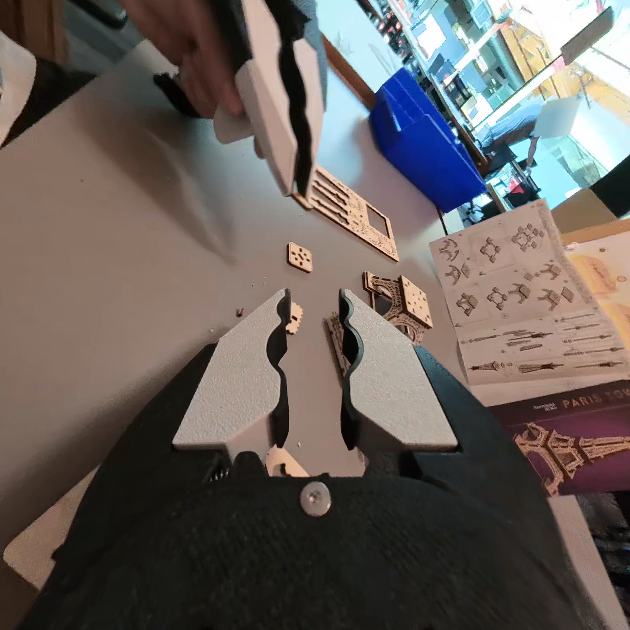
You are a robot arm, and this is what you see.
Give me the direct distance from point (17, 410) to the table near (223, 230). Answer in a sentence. Measured in 3D, the distance from point (17, 410) to the table near (223, 230) is 5.9in.
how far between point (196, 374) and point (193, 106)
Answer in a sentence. In the real scene, point (196, 374) and point (193, 106) are separated by 9.4in, point to point.
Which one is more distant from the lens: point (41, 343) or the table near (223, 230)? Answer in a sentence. Ranking point (41, 343) and the table near (223, 230) by depth, the farther comes out as the table near (223, 230).
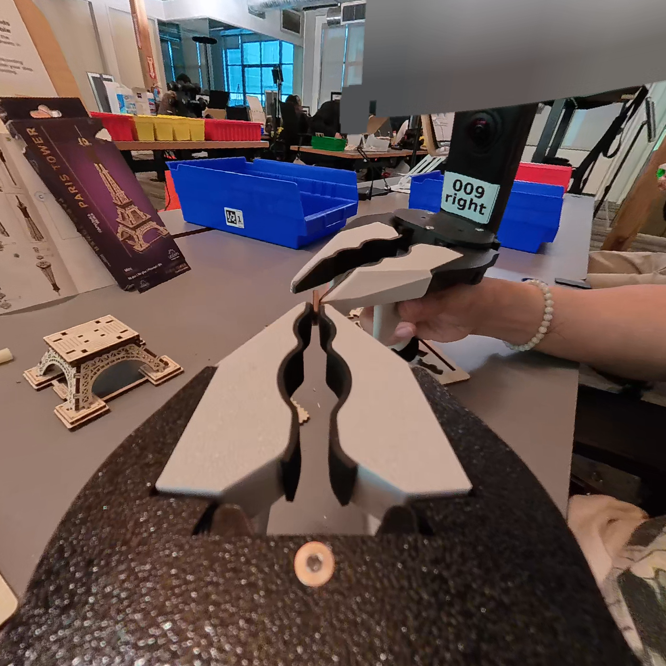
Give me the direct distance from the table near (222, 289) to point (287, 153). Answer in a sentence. Measured in 3D, the distance from the table near (222, 289) to point (287, 153) is 143.1in.
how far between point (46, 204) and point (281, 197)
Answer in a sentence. In the real scene, point (46, 204) and point (281, 197) are separated by 11.3in, point to point.
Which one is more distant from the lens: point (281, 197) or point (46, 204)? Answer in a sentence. Ranking point (281, 197) and point (46, 204) by depth, the farther comes out as point (281, 197).
